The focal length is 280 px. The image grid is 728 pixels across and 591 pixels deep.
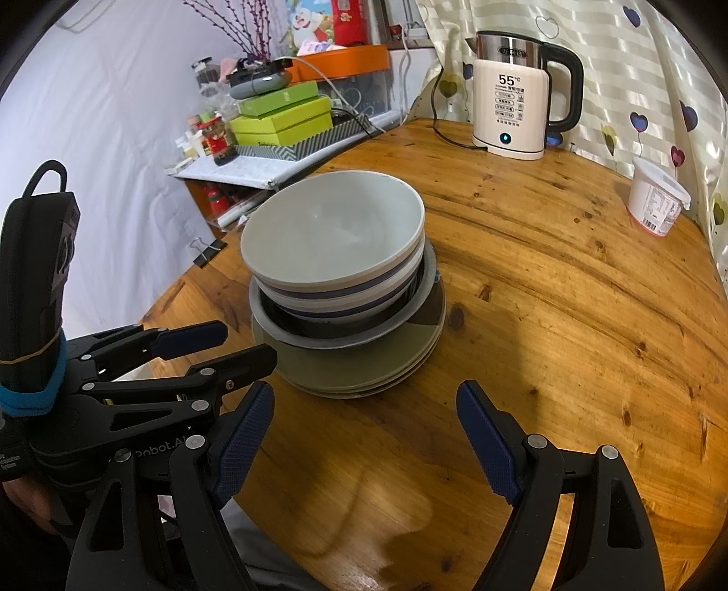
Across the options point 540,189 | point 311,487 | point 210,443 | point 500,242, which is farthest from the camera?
point 540,189

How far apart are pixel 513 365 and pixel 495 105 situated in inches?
16.60

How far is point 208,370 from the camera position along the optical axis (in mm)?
114

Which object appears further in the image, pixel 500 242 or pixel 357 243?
pixel 500 242

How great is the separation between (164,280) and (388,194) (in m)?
1.192

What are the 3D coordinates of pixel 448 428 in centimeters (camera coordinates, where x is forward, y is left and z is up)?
(16.8, -5.7, -7.9)

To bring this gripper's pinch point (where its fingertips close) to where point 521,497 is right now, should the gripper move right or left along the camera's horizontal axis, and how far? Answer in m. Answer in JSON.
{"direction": "right", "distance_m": 0.040}

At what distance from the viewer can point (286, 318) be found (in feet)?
0.546

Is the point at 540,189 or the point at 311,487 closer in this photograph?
the point at 311,487

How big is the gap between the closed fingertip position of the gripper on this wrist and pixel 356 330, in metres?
0.034

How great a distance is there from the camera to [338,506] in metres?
0.146

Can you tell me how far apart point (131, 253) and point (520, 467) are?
125.6cm

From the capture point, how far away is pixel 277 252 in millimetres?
167

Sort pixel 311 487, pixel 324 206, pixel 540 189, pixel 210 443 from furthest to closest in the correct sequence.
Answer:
pixel 540 189 > pixel 324 206 > pixel 311 487 > pixel 210 443

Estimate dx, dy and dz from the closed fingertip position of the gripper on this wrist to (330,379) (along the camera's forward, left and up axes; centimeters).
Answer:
(4.0, 2.2, -0.7)

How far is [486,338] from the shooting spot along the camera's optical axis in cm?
20.2

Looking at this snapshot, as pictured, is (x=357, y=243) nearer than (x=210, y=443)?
No

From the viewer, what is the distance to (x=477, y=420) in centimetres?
9.0

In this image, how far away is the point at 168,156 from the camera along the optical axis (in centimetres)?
75.2

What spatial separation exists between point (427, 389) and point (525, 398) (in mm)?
73

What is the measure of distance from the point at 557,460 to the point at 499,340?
5.93 inches

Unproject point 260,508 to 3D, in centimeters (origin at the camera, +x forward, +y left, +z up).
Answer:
(14.9, 7.1, -13.9)

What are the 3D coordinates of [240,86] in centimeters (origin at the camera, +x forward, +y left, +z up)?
(42.3, 26.8, 48.8)

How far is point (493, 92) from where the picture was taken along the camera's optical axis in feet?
1.044

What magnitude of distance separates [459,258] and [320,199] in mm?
145

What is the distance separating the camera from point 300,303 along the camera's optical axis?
5.56 inches

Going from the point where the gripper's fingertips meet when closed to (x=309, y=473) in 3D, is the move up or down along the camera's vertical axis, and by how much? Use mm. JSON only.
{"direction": "down", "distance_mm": 74}
